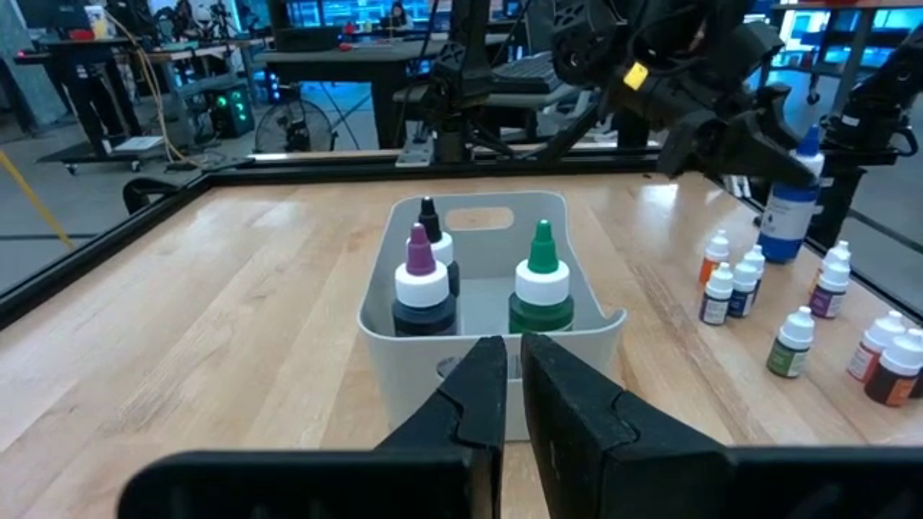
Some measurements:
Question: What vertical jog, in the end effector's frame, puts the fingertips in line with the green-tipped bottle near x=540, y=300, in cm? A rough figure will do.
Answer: Move the gripper 5 cm down.

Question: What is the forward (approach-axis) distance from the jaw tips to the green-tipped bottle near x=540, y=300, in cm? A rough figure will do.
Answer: Close to 12 cm.

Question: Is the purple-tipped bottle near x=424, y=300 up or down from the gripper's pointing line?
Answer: It's down in the gripper's frame.

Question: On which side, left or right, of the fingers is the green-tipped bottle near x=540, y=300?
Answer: Right, no doubt.

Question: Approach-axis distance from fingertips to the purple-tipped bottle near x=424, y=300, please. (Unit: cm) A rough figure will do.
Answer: Looks like 12 cm.

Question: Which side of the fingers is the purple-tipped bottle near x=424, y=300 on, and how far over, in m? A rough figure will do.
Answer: About 0.03 m to the left.

